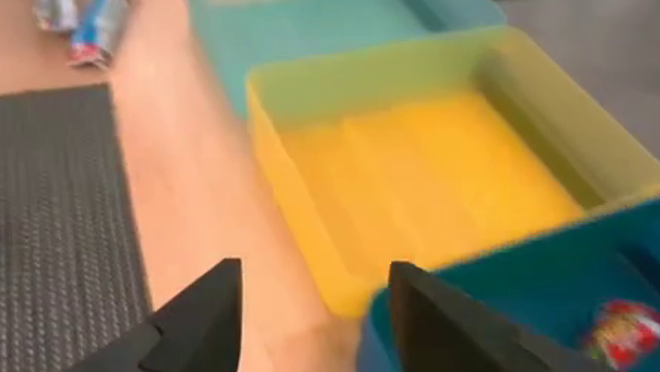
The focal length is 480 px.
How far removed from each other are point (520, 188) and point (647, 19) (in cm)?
250.0

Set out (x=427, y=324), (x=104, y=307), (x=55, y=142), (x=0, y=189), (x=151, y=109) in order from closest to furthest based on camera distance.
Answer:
1. (x=427, y=324)
2. (x=104, y=307)
3. (x=0, y=189)
4. (x=55, y=142)
5. (x=151, y=109)

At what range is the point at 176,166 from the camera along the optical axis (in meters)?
0.358

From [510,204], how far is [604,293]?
0.295 feet

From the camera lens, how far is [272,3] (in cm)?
51.3

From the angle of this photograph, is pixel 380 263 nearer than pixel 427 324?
No

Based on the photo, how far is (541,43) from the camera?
2.156 meters

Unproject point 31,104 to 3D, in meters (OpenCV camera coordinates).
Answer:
(-0.242, -0.067, 0.366)

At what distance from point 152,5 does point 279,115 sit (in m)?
0.209

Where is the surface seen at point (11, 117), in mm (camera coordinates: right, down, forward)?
(-252, -55, 353)

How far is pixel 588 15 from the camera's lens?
7.759 feet

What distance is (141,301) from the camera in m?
0.285

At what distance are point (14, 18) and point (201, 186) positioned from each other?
26.7 cm

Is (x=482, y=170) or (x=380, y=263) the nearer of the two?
(x=380, y=263)

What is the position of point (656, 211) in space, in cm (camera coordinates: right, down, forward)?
(22.3, 1.9, 35.5)

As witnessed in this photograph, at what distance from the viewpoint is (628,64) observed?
2.164 metres

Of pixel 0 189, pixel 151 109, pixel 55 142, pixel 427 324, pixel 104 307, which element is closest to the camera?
pixel 427 324

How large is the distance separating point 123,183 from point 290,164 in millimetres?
130

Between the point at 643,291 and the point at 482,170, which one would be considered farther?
the point at 482,170

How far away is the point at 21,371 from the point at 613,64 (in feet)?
7.875

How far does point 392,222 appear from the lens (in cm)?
36.5

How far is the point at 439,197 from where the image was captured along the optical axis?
0.391 meters

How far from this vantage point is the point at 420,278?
0.098 metres
